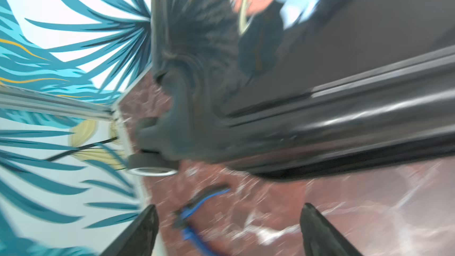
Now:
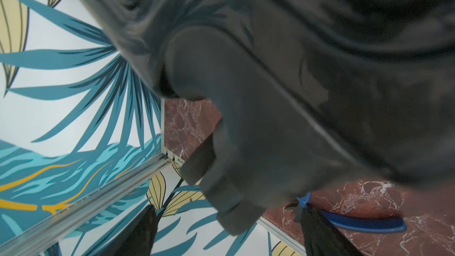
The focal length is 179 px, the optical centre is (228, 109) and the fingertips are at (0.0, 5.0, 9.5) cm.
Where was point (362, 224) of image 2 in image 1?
[209, 253]
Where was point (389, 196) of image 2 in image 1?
[235, 242]
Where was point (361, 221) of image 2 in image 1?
[210, 252]
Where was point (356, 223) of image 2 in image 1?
[206, 250]
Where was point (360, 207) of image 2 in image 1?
[215, 242]
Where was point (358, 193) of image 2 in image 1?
[221, 230]
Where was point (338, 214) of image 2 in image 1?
[199, 239]
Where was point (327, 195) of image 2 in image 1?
[203, 220]
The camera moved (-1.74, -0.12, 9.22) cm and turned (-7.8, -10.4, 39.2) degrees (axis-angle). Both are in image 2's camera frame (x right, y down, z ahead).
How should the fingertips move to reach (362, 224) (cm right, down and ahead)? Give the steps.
In image 1: (209, 253)
Lens distortion: small, but non-square pixels can throw off triangulation
Depth by eye ≈ 25.1 cm
Right of the camera ≈ 18.9 cm
Down from the camera ≈ 15.2 cm
Offset = (right, down, depth) - fingertips = (18.9, 15.2, 25.1) - (0.0, 5.0, 9.5) = (18.9, 10.2, 15.6) cm
Between the fingers? no
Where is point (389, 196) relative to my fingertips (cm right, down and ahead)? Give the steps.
In image 1: (235, 242)
Lens distortion: small, but non-square pixels can throw off triangulation
Depth by eye ≈ 23.5 cm
Right of the camera ≈ 21.2 cm
Down from the camera ≈ 10.7 cm
Offset = (right, down, depth) - fingertips = (21.2, 10.7, 23.5) - (0.0, 5.0, 9.5) = (21.2, 5.7, 14.0) cm
Between the fingers? no
